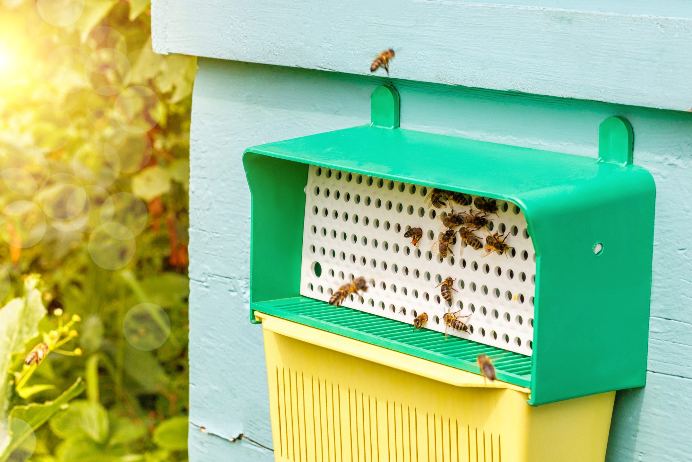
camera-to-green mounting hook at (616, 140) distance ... 590 millimetres
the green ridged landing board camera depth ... 626 millimetres
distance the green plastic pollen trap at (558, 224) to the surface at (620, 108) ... 71 millimetres
